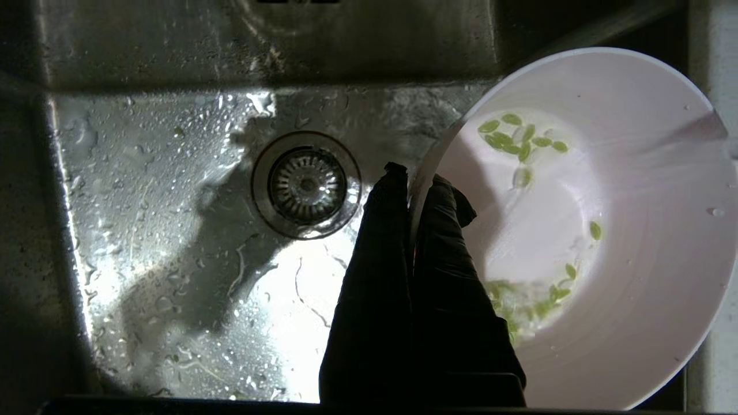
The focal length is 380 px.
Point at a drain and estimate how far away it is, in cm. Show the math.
Pixel: (306, 182)
Edge pixels: (252, 185), (360, 185)
Size in the image = 360 - 252 = 108 px
Real size ~ 11.2 cm
Depth = focal length * real size / size in the image = 380 * 11.2 / 108 = 39.4 cm
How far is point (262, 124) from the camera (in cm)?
38.0
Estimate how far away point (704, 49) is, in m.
0.233
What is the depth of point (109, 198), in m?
0.356
